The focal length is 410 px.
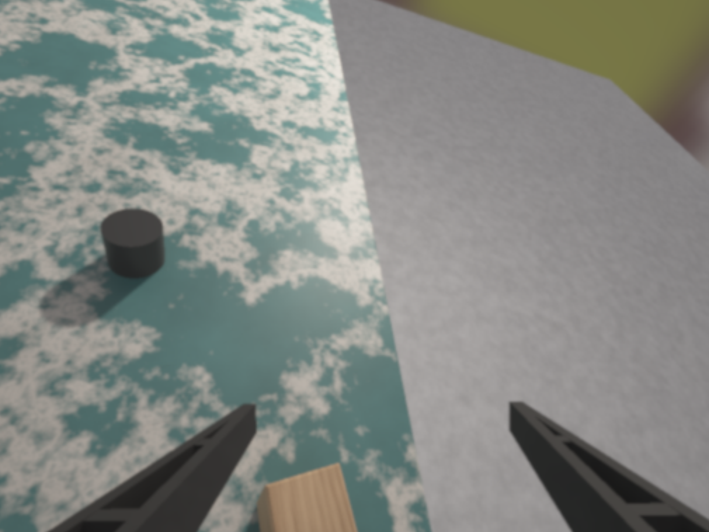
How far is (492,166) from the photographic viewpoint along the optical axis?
100.52 inches

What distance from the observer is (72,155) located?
362 mm

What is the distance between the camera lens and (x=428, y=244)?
6.146 feet

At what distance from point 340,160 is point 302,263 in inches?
6.61

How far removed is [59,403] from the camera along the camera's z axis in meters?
0.241

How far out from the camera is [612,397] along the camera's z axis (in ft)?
5.196

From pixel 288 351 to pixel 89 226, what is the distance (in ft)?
0.584

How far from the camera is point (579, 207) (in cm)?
254.4

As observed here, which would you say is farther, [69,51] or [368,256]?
[69,51]

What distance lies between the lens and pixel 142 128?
40.9 cm

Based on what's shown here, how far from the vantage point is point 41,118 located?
1.244 ft

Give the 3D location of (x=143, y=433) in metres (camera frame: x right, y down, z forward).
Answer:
(-0.118, 0.094, 0.242)

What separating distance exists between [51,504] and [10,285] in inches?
5.54

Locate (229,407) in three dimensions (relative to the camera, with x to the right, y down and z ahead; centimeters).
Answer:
(-7.7, 8.8, 26.3)

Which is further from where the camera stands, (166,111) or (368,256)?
(166,111)
